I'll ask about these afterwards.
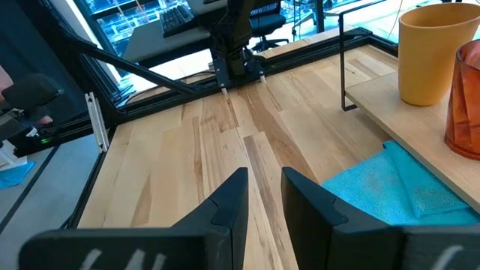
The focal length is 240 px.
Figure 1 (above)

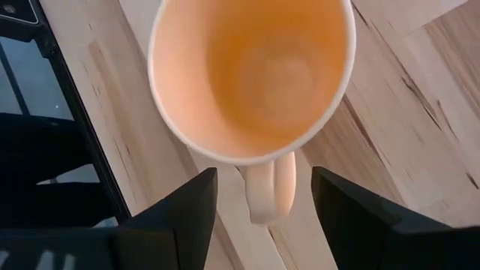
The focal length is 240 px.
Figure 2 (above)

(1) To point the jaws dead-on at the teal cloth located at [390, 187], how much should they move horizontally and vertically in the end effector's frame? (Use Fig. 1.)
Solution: 17.6 cm to the right, then 11.5 cm down
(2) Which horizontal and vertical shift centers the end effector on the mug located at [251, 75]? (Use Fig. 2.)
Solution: 0.6 cm to the left, then 3.4 cm up
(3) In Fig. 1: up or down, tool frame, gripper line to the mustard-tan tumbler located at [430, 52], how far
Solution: 4.9 cm up
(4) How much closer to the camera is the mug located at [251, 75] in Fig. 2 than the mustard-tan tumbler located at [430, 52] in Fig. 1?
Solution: 12.2 cm
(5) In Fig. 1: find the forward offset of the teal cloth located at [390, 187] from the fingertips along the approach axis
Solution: 17.3 cm
